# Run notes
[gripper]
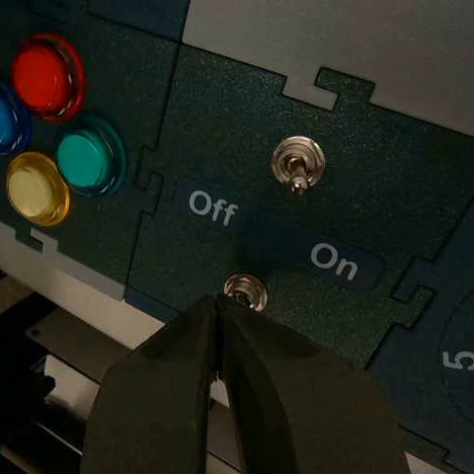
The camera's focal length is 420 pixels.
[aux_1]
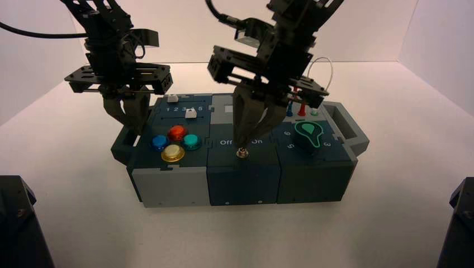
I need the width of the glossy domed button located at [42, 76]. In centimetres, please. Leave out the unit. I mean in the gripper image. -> 2.9
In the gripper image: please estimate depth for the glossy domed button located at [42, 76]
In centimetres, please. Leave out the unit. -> 15.4
